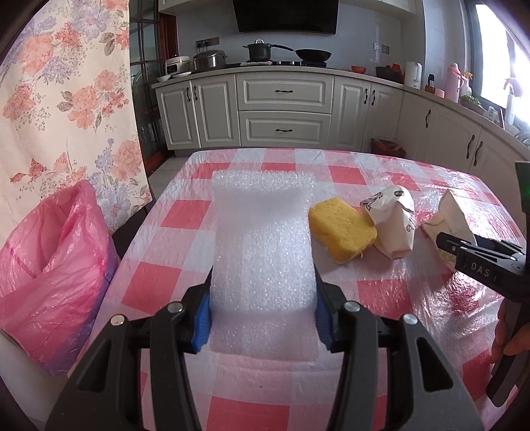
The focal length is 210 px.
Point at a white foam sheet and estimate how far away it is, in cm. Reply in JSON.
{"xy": [265, 242], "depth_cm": 10.1}
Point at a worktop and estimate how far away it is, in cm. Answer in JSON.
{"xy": [166, 288], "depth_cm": 17.3}
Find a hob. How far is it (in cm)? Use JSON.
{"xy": [288, 63], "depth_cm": 122.9}
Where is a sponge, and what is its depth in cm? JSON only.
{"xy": [341, 232], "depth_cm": 17.8}
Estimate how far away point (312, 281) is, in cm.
9.5
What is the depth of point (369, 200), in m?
0.203
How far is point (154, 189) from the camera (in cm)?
147.3
